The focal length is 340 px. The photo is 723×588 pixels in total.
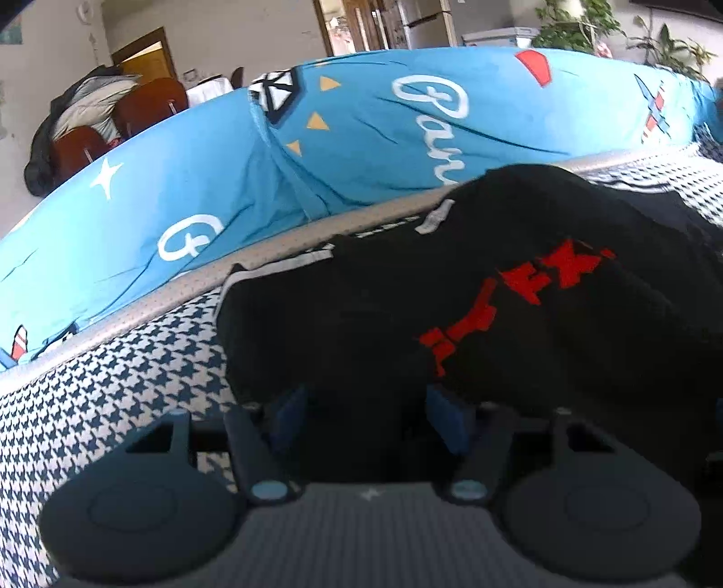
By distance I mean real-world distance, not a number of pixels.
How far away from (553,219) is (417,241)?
112 millimetres

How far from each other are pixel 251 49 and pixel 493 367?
4.22 metres

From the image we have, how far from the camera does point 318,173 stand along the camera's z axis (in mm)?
306

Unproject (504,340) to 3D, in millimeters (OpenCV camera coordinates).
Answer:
(74, 16, 173)

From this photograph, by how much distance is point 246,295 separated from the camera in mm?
195

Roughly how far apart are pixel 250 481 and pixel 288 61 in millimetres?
4221

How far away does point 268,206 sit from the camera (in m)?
0.31

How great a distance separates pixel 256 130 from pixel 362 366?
10.08 inches

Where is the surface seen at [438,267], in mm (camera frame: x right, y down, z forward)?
(48, -31, 231)

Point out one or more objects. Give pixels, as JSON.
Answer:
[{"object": "grey dotted edge band", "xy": [197, 283]}]

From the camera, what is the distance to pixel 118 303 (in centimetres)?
30.2

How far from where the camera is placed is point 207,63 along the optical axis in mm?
2719

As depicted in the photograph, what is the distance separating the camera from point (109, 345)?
0.27 metres

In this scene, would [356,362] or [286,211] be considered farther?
[286,211]

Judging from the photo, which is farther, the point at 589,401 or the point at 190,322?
the point at 190,322

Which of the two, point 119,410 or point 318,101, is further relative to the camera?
point 318,101

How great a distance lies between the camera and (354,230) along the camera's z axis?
0.31 m

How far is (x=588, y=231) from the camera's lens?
22.0 cm
